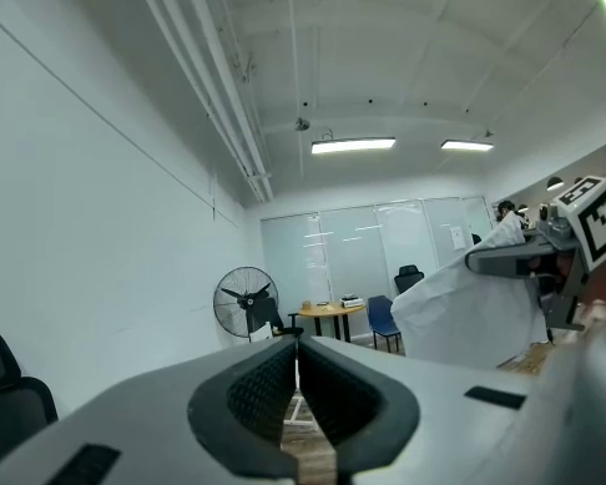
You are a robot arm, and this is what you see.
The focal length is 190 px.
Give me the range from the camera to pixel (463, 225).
3.40 m
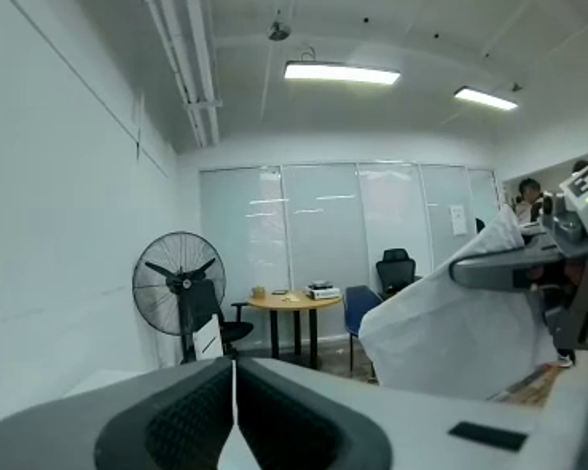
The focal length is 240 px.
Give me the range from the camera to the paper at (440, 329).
0.22 m
